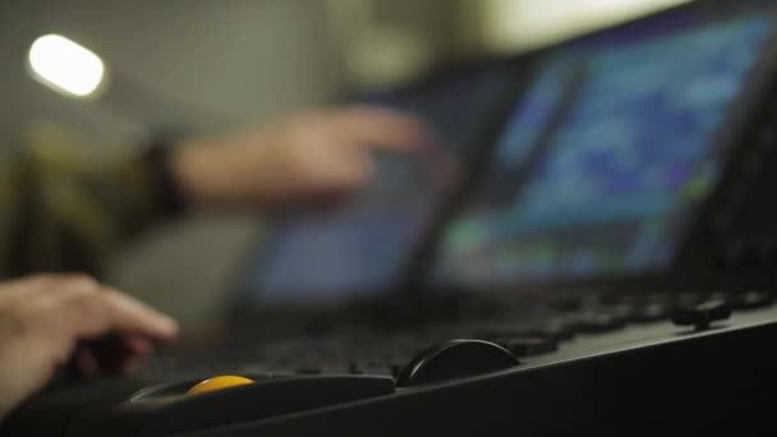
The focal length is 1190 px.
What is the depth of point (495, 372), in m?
0.743
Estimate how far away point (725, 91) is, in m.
1.024
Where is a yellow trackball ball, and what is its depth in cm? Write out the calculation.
Location: (219, 383)
Opposite edges: (187, 392), (251, 380)
Apparent span = sqrt((251 - 187)^2 + (392 - 380)^2) = 65 px
Actual span ≈ 4.0 cm
Depth = focal length * actual span / apparent span = 1190 * 4.0 / 65 = 73.2 cm
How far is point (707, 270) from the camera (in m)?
0.948
